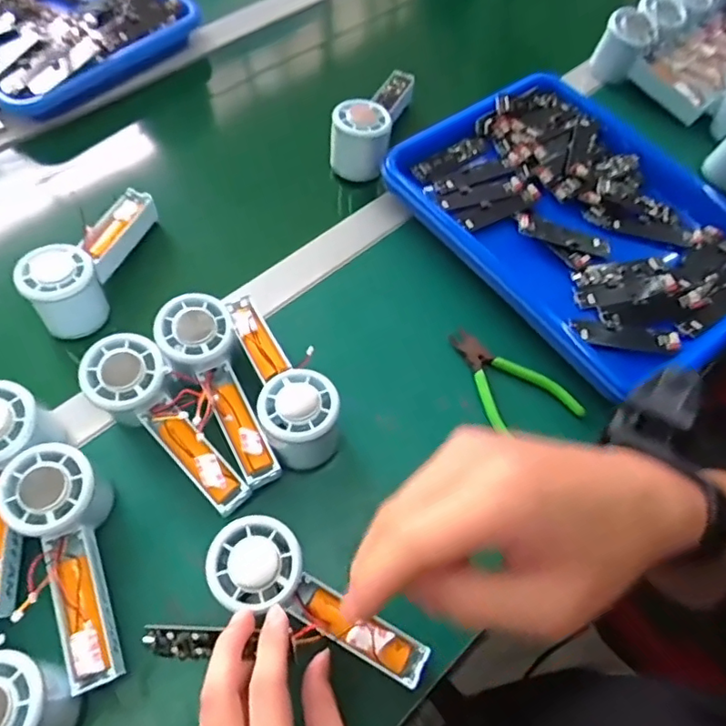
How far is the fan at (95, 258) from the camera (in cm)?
48.3
